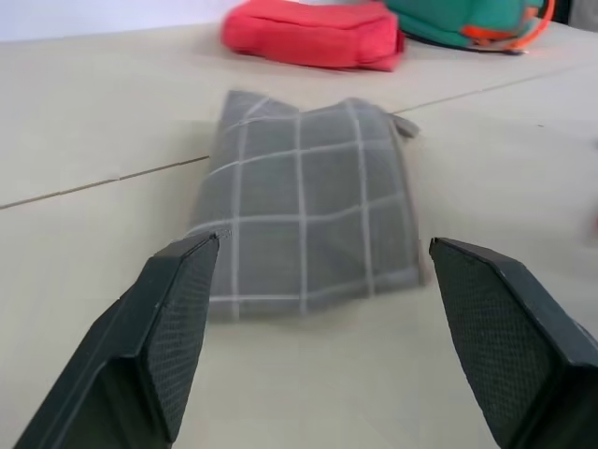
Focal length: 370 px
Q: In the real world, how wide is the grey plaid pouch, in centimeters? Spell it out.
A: eleven centimetres
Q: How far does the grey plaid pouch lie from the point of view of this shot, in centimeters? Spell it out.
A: twenty centimetres
